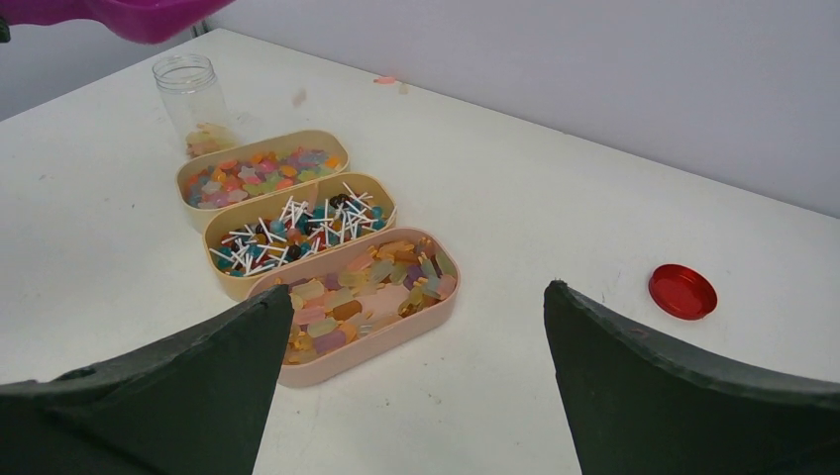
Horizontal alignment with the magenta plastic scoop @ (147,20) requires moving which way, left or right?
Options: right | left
left

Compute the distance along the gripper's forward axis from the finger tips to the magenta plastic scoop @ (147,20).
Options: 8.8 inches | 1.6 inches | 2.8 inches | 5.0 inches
8.8 inches

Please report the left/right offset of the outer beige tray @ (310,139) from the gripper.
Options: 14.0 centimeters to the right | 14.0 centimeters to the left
14.0 centimeters to the left

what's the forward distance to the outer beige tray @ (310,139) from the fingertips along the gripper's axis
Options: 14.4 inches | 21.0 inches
14.4 inches

